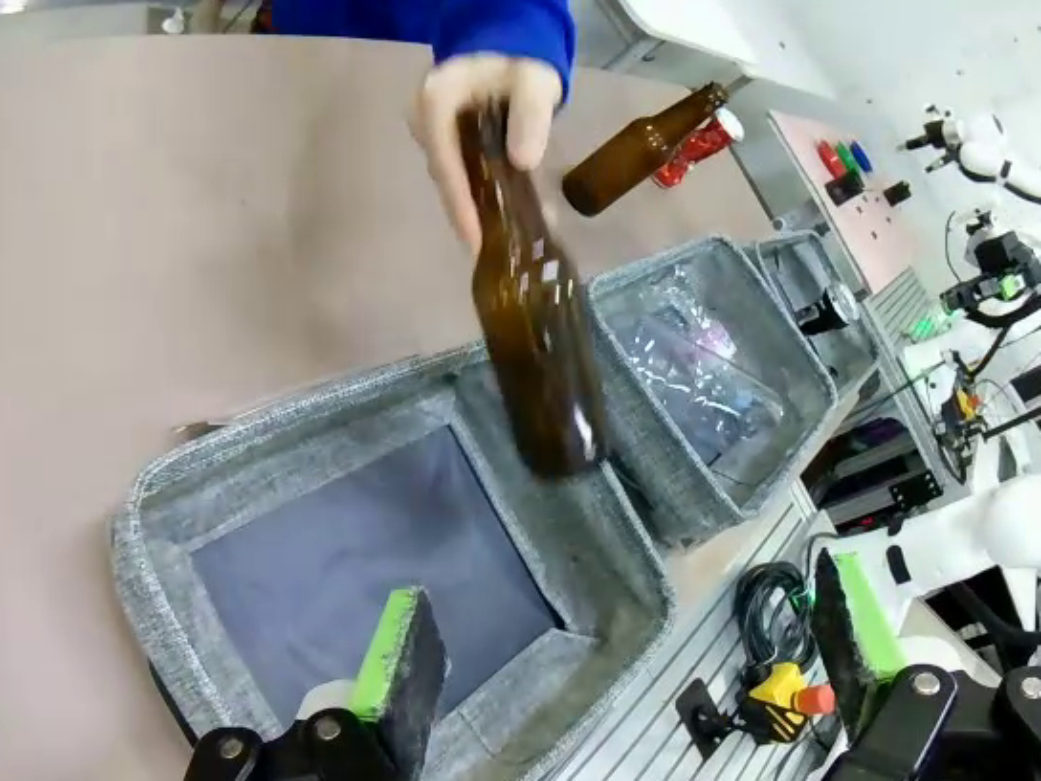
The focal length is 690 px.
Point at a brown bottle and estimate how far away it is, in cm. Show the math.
Position in the image: (645, 144)
Edges: (629, 123), (662, 166)
Apparent size = √((662 - 629)² + (166 - 123)²) = 54 px
Actual size ≈ 5.3 cm
Distance from the camera = focal length · actual size / apparent size = 690 · 5.3 / 54 = 67.7 cm
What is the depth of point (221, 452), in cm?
28.9
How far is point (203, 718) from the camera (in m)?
0.244
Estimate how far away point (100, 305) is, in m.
0.319
